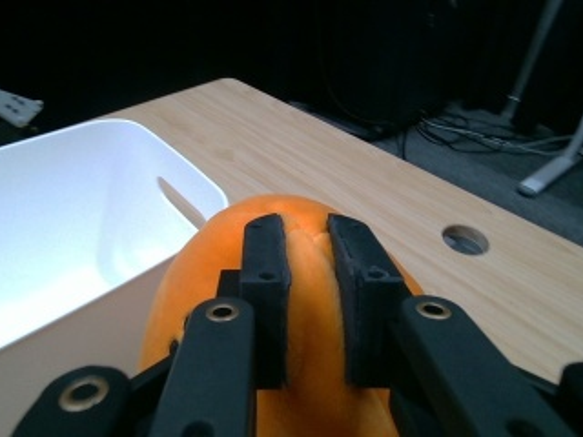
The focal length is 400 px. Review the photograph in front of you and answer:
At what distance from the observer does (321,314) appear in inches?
3.32

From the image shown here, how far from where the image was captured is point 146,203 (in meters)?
0.352

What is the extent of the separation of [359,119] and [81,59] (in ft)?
3.857

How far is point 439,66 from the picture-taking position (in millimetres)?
1849

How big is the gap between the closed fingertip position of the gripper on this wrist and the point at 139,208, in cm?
28.5

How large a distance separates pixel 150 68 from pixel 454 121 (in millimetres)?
1494

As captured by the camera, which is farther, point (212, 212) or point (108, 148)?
point (108, 148)

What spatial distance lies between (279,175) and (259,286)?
1.505 ft

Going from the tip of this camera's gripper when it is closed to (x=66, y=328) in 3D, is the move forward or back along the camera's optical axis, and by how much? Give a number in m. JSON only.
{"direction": "forward", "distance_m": 0.072}

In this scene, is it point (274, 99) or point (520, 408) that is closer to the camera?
point (520, 408)

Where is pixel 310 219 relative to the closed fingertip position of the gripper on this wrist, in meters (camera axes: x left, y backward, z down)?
(-0.003, -0.004, -0.006)

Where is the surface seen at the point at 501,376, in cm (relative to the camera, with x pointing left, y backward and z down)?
(-2.9, -5.6, 2.2)

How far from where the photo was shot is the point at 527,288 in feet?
1.318

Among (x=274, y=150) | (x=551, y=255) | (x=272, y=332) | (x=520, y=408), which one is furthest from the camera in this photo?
(x=274, y=150)

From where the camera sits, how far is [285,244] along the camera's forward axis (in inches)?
3.55

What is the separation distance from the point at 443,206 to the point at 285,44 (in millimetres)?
1426

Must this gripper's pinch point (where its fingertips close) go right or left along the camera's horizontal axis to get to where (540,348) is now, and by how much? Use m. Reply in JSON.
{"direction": "right", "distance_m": 0.211}

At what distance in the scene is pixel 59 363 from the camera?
193 millimetres

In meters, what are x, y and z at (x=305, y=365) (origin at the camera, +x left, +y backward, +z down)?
(-0.003, -0.082, 0.030)

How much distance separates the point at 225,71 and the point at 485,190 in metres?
1.184

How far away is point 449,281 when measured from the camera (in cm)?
40.4

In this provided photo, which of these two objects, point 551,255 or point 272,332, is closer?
point 272,332

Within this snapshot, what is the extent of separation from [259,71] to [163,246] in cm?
160.0

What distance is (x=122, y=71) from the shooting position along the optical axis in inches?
52.46

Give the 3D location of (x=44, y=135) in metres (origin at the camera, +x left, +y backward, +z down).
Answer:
(0.192, -0.296, -0.065)

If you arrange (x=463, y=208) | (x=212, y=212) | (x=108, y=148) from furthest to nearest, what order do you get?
(x=463, y=208) > (x=108, y=148) > (x=212, y=212)

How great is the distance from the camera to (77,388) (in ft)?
0.178
